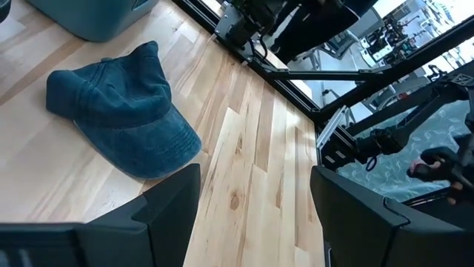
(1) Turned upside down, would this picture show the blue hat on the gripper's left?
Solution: no
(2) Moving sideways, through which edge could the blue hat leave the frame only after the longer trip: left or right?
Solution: right
